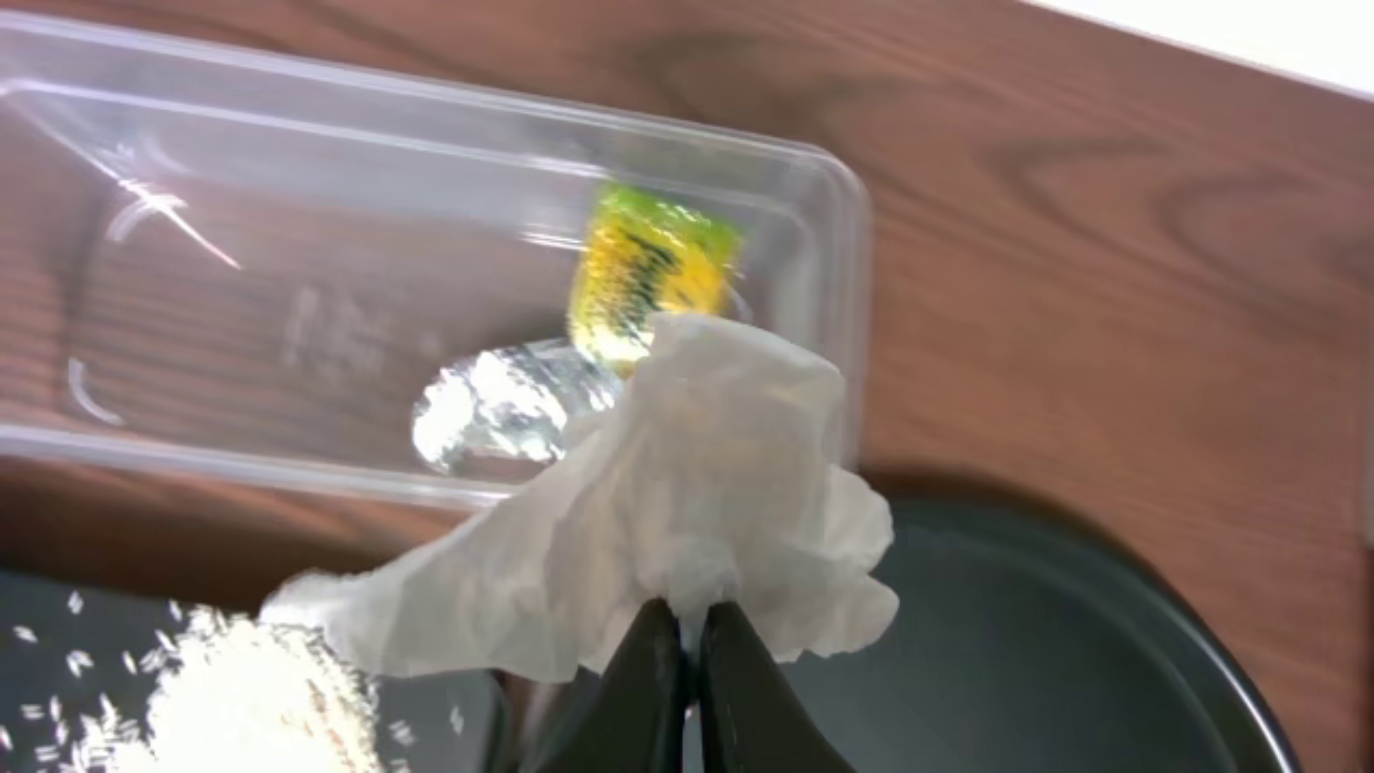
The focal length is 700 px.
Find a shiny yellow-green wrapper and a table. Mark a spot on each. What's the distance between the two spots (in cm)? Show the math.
Shiny yellow-green wrapper: pixel (651, 271), depth ≈ 28.2 cm
Table: pixel (1076, 194), depth ≈ 36.2 cm
Gap across the image ≈ 22.4 cm
Depth gap = 36.2 - 28.2 = 8.0 cm
Straight-line distance = sqrt(gap across the image^2 + depth gap^2) = sqrt(22.4^2 + 8.0^2) = 23.8 cm
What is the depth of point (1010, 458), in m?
0.332
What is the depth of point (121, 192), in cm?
29.7
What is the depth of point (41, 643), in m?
0.264
